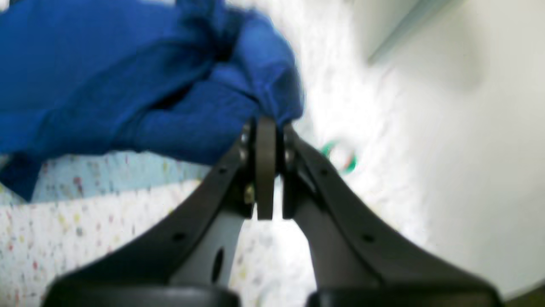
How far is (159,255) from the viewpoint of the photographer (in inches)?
2.00

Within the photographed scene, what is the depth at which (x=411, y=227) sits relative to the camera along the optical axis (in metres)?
0.33

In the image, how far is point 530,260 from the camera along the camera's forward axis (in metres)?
0.32

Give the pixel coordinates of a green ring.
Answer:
[340,156]

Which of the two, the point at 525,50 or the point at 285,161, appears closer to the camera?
the point at 285,161

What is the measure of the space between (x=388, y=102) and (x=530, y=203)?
24.4 centimetres

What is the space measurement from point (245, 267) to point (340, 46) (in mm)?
364

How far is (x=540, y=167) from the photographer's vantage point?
32.6 cm

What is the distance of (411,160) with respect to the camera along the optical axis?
339 millimetres

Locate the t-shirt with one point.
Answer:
(128,85)

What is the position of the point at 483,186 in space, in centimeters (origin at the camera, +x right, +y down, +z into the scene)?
(30.3, 4.6, 33.1)

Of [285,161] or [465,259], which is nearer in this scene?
[285,161]

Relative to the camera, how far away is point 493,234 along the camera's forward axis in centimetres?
32.8

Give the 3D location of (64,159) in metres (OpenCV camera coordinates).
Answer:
(-0.337, 0.010, 0.375)

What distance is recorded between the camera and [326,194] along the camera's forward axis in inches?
2.84

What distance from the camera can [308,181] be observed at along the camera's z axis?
0.08 m

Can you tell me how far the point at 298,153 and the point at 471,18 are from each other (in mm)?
427

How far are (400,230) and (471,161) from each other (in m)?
0.14
